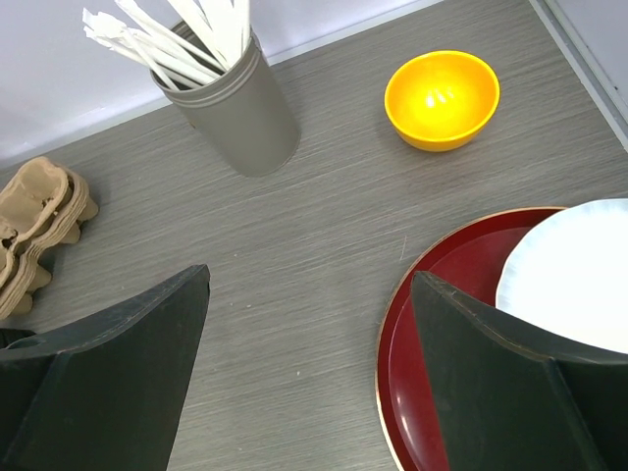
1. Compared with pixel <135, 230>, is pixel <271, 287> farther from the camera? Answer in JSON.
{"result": false}
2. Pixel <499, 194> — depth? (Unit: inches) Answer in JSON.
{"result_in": 15.5}
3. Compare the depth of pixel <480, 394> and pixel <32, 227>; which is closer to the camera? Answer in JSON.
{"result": "pixel <480, 394>"}
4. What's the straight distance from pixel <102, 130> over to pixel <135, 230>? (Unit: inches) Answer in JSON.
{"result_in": 7.7}
